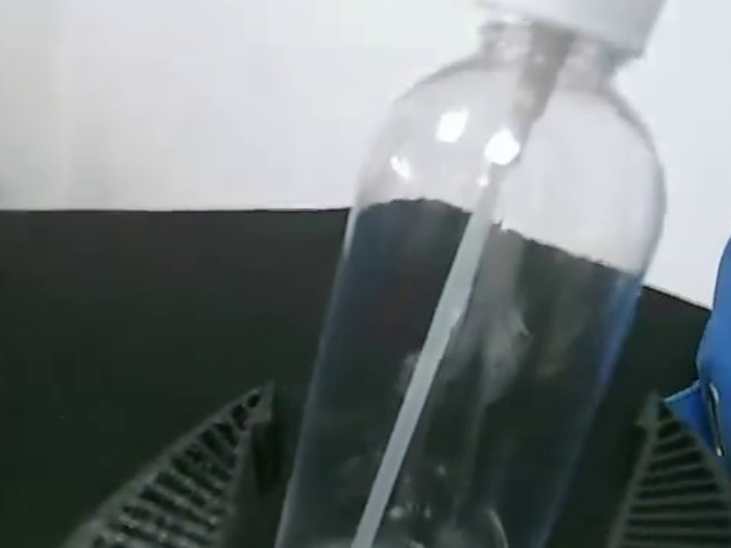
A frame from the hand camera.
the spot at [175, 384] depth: 7.3 inches.
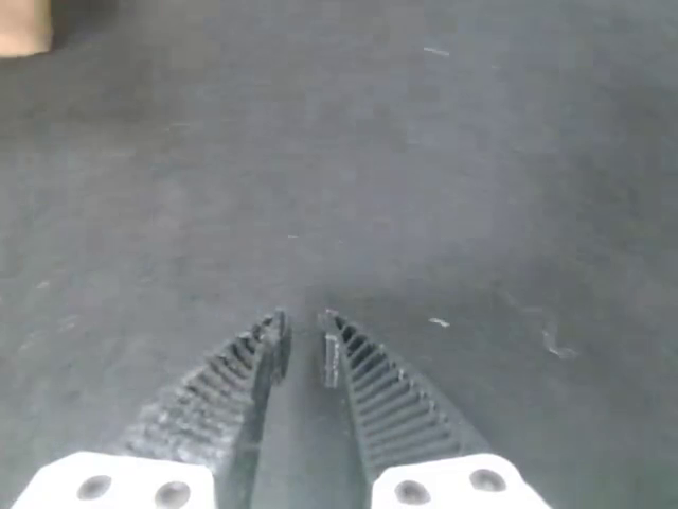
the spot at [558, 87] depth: 5.6 inches.
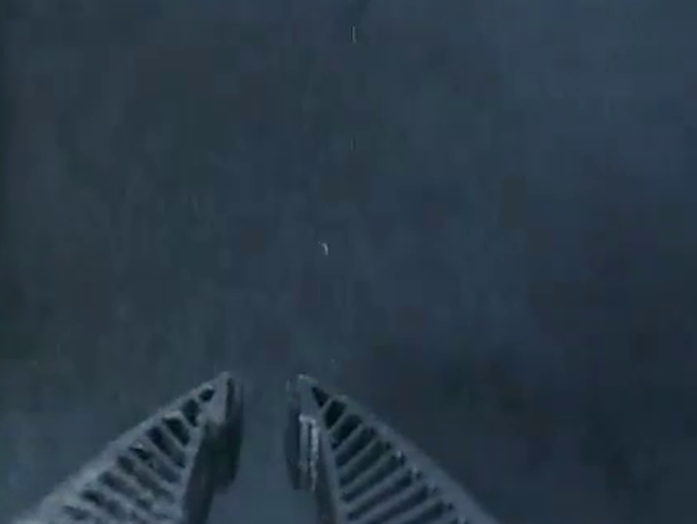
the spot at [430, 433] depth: 7.6 inches.
